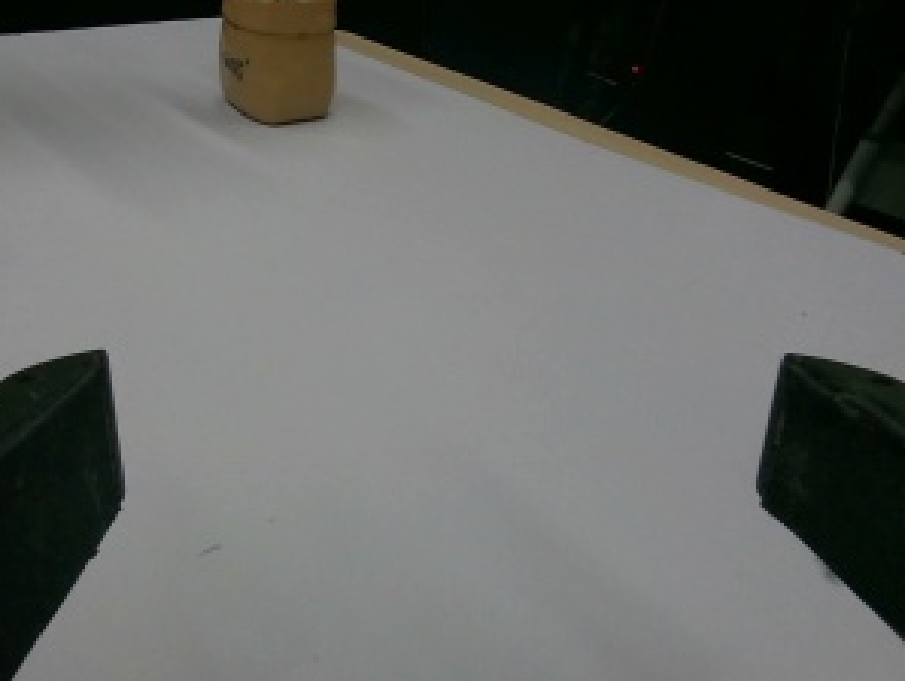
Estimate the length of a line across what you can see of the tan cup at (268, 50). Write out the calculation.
True size ~ 7.3 cm
Opposite edges: (220, 50), (332, 50)
Size in the image = 332 - 220 = 112 px
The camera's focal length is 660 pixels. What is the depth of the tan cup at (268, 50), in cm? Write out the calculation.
Depth = focal length * true size / size in the image = 660 * 7.3 / 112 = 43.0 cm
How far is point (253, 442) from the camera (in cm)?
21.1
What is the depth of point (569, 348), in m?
0.27
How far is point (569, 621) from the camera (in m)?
0.17
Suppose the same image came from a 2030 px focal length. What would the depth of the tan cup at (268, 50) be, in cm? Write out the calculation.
Depth = focal length * true size / size in the image = 2030 * 7.3 / 112 = 132.3 cm
